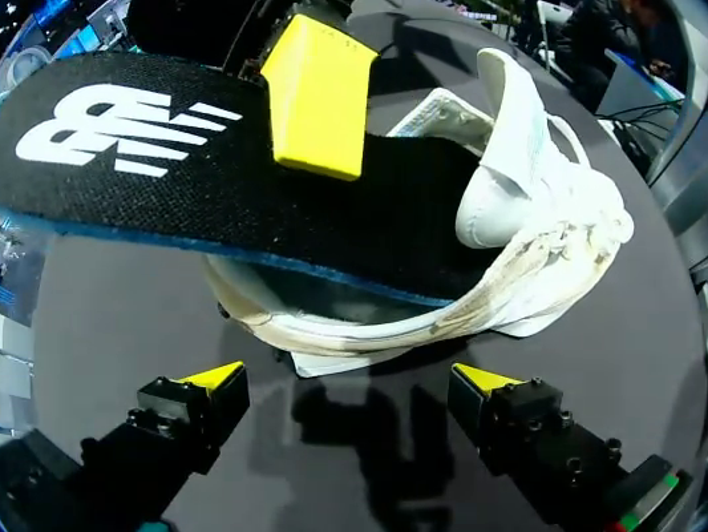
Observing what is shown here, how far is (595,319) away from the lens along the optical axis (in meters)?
0.16

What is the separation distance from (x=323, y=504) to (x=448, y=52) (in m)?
0.56

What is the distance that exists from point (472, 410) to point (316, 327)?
0.216 feet

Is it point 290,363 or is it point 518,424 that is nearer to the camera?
point 518,424

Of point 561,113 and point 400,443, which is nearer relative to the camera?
point 400,443

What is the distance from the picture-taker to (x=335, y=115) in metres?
0.06

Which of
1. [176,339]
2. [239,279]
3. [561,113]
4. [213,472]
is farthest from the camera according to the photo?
[561,113]

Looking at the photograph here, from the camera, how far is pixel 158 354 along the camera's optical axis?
19.6cm

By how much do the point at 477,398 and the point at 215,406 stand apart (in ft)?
0.28

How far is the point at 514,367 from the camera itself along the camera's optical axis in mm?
160

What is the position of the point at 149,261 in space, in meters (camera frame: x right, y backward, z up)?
(-0.213, -0.237, 0.005)

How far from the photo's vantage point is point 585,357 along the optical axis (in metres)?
0.15

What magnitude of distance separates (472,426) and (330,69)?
0.12 meters

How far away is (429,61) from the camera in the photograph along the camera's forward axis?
317 mm

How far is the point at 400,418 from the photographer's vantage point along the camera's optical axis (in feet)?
0.52

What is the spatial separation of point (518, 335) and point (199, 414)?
0.601ft

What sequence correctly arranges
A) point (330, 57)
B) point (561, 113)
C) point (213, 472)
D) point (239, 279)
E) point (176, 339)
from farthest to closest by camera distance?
point (561, 113) → point (176, 339) → point (213, 472) → point (239, 279) → point (330, 57)

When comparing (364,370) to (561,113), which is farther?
(561,113)

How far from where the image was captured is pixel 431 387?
16.5 centimetres

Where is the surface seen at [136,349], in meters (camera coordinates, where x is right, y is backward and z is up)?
(-0.209, -0.200, -0.078)

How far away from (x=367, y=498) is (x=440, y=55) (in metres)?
0.53

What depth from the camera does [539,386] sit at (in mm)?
70

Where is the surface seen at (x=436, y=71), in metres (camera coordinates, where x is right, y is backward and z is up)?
(0.110, -0.305, 0.266)
